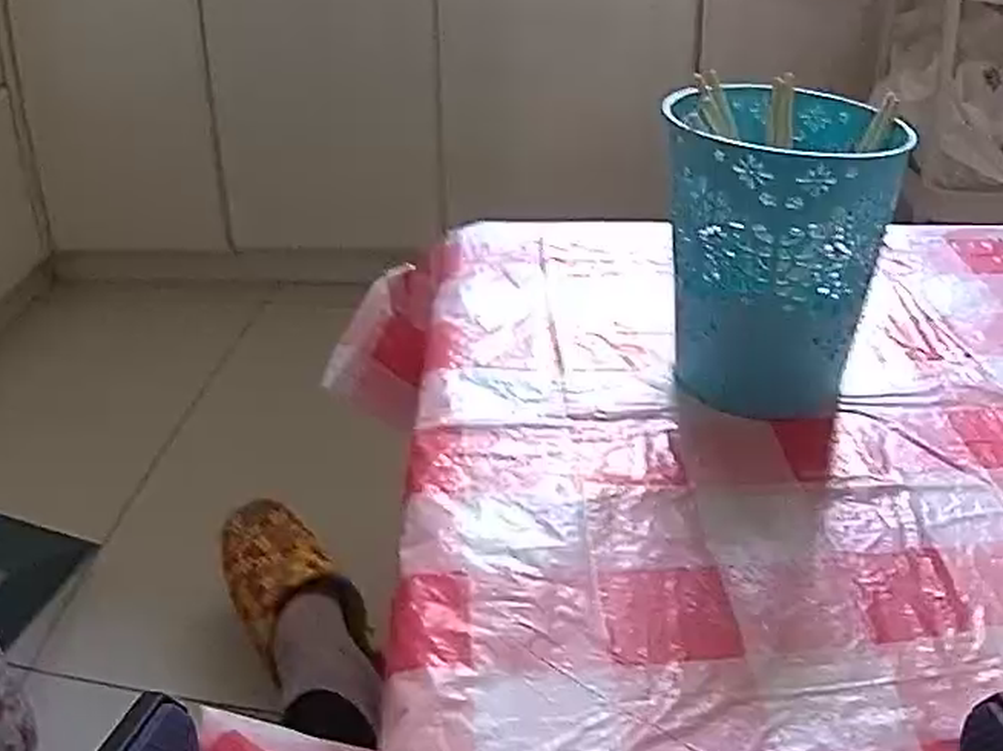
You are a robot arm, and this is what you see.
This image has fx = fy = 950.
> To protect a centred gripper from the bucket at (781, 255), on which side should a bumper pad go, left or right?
right
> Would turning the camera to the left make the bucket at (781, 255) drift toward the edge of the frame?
yes
